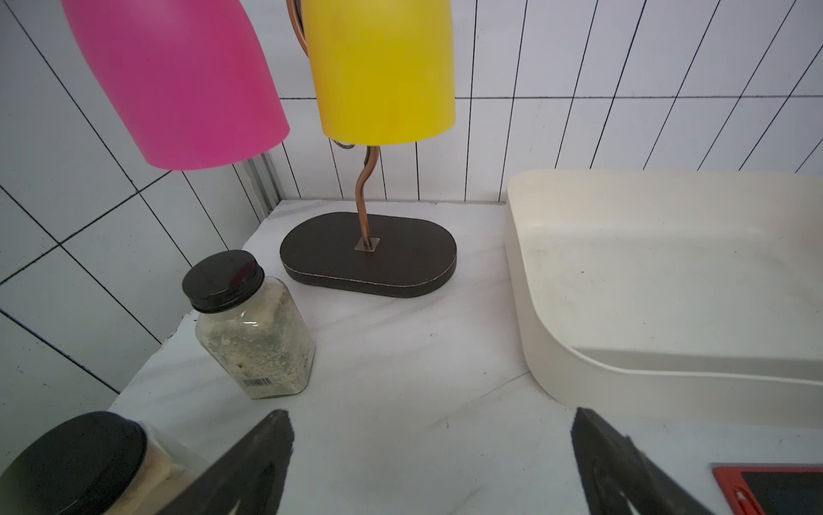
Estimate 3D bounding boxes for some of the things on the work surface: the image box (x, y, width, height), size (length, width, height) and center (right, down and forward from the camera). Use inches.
glass jar with black lid: [183, 250, 132, 149]; [2.0, 1.8, 4.4]; [-4.3, 2.2, 8.5] in

